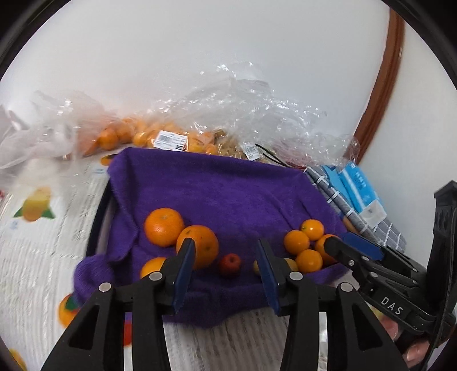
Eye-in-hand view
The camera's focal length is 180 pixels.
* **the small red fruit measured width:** 2.1 centimeters
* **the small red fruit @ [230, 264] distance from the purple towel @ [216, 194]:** 12.0 centimeters
